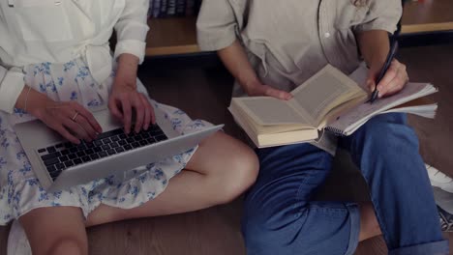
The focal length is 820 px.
**i need the depth for the laptop keyboard
Give it in m.**
1.60 metres

**So is the laptop near (101,151) further from the camera than 0.7 metres, would you say?**
yes

**Judging from the image, how far is the laptop keyboard near (97,148) from the laptop near (101,151), in m?**
0.01 metres

**Please determine how far apart the pen near (384,70) and pixel (355,118) are. Give it in m.**
0.13 metres

**Determine the distance from pixel (387,176) to pixel (88,39). Give it in m.**
0.68 metres

**What's the camera depth reading for the pen near (384,70), in m?**
1.66 metres

